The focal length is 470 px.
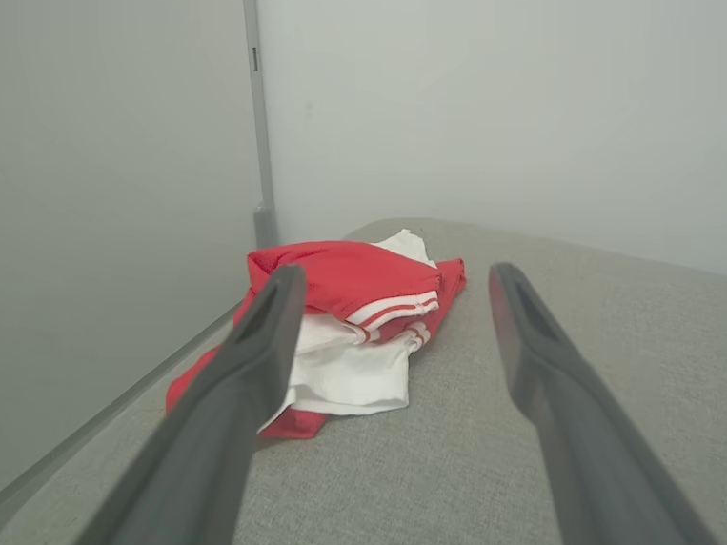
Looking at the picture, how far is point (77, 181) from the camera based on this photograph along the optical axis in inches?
23.63

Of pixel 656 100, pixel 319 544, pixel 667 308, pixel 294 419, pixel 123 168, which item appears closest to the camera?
pixel 319 544

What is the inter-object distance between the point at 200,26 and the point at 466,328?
24.07 inches

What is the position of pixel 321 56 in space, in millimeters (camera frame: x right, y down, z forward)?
(-69, -349, 741)

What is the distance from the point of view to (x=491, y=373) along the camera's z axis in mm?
315

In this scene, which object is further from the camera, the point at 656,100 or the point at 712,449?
the point at 656,100

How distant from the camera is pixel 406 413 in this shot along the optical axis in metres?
0.29

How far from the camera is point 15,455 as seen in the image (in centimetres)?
61.8

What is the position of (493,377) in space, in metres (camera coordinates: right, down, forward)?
(0.087, 0.071, 0.312)

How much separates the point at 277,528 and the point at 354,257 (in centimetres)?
18.3

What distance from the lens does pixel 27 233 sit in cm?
56.5

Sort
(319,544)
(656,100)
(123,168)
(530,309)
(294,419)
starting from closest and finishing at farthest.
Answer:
1. (530,309)
2. (319,544)
3. (294,419)
4. (656,100)
5. (123,168)

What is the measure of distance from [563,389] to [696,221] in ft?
2.13

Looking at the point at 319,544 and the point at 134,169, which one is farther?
the point at 134,169

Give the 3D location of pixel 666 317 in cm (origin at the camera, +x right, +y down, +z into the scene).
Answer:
(24.7, 3.8, 35.8)

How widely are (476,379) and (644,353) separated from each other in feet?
0.42

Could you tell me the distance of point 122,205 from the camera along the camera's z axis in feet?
2.17

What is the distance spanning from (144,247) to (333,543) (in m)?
0.59

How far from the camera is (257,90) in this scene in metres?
0.82

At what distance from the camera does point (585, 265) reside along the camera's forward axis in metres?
0.45

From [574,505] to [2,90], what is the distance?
25.26 inches

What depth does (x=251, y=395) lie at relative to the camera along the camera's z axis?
80 millimetres

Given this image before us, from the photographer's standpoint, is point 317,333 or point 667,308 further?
point 667,308
